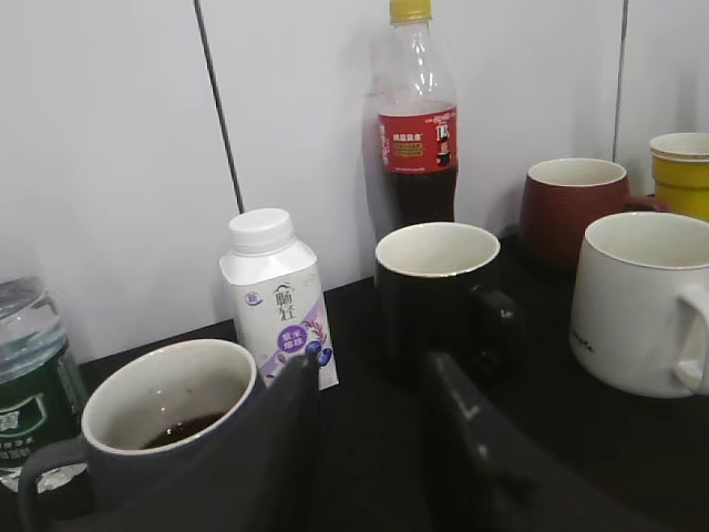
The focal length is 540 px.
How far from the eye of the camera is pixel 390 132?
1.381 feet

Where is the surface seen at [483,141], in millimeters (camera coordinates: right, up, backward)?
(123, 100, -520)

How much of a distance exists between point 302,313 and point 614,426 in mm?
190

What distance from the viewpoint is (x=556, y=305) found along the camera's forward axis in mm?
428

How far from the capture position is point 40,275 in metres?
0.403

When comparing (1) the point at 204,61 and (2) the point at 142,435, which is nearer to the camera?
(2) the point at 142,435

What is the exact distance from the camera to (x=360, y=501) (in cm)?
28.1

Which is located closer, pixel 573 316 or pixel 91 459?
pixel 91 459

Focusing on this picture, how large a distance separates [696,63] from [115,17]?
585mm

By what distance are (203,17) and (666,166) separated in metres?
0.424

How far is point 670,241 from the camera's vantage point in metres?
0.358

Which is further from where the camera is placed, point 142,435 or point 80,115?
point 80,115

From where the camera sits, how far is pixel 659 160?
1.689ft

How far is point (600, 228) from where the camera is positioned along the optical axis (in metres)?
0.363

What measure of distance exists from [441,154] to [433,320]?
14.7cm

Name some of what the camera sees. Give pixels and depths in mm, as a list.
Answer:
- black mug (433, 300): 327 mm
- cola bottle (415, 128): 410 mm
- small white carton (277, 300): 331 mm

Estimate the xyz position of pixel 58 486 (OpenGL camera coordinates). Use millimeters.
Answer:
(-170, -138, -316)

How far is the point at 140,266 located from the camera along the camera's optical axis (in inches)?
16.91
